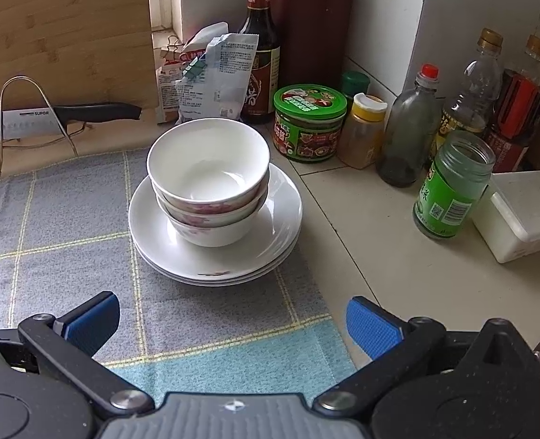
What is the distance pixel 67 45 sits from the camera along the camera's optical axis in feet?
1.276

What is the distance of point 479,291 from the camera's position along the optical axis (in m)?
0.365

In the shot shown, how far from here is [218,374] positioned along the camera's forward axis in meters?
0.286

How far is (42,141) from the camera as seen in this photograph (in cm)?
48.5

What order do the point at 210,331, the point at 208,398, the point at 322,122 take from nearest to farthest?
the point at 208,398, the point at 210,331, the point at 322,122

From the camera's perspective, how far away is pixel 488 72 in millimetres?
372

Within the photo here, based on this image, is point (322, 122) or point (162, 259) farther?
point (322, 122)

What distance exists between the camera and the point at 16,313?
292 millimetres

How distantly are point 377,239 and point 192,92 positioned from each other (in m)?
0.328

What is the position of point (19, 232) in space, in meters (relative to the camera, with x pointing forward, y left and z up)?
(0.362, 0.311, -0.018)

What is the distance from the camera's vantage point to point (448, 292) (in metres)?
0.362

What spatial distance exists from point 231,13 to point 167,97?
0.177 metres

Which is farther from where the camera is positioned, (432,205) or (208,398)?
(432,205)

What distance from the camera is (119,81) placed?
442 mm

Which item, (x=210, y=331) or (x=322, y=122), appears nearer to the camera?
(x=210, y=331)

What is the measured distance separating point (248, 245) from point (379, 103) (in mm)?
267

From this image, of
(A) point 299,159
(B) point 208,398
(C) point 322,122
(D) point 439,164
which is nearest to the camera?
(B) point 208,398

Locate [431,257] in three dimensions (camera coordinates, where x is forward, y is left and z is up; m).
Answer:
(0.397, -0.196, -0.046)

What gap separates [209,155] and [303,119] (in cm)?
15.7

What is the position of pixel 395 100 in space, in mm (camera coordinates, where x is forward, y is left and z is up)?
(427, -167, 154)

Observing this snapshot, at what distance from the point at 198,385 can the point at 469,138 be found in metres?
0.390

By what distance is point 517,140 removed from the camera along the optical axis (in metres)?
0.437

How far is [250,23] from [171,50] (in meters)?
0.131
